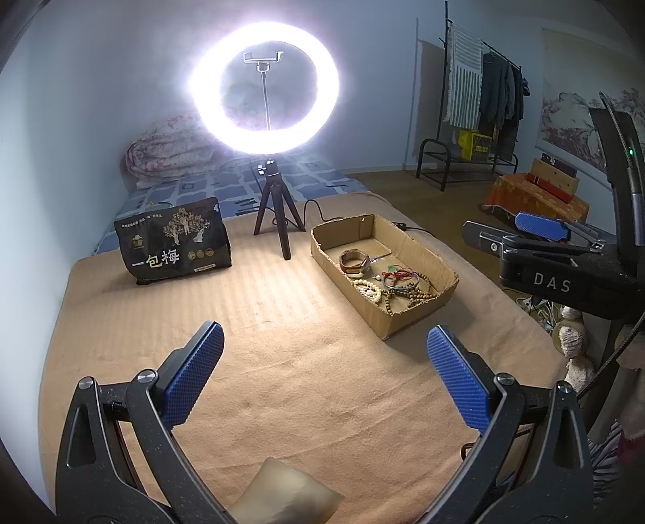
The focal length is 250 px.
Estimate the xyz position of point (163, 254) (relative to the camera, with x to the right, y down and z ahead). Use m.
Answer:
(-0.317, 0.001, 0.420)

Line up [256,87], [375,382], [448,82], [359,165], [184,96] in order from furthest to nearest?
[359,165] → [448,82] → [184,96] → [256,87] → [375,382]

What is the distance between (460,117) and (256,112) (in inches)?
76.88

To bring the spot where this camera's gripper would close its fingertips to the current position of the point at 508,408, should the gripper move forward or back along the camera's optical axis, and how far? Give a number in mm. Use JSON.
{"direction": "back", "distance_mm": 81}

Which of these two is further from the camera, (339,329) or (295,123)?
(295,123)

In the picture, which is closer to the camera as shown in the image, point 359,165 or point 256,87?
point 256,87

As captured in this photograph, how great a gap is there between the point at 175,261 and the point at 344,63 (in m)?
1.79

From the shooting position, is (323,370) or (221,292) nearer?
(323,370)

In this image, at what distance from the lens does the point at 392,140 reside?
1970 mm

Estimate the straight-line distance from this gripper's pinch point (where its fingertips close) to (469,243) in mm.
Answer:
113

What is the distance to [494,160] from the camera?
1.99m

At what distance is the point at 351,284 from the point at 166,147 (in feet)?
3.53

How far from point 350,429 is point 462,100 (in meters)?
2.24

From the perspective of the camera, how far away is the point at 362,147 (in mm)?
1908

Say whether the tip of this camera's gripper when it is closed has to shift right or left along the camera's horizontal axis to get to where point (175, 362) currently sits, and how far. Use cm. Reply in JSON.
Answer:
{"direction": "left", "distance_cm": 5.4}

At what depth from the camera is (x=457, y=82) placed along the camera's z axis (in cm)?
139.9

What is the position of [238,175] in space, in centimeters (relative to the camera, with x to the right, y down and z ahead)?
(-37.5, -35.1, 101.7)

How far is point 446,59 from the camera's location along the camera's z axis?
4.200 ft

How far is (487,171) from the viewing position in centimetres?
241.5

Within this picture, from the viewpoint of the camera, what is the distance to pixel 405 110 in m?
1.84

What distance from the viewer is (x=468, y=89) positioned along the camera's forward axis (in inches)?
57.65

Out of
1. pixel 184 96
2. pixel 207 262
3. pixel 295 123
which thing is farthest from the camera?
pixel 184 96

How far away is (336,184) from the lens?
91.2 cm

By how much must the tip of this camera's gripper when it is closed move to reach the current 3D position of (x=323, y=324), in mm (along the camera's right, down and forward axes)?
(1, 74, 246)

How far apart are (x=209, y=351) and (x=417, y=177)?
7.236 ft

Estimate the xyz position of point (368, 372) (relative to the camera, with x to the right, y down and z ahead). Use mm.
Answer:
(61, 161, 308)

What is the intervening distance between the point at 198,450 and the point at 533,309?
1142 millimetres
